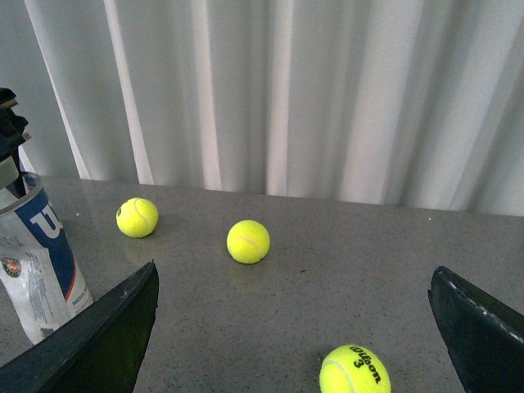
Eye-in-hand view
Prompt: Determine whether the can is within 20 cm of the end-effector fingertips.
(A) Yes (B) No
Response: B

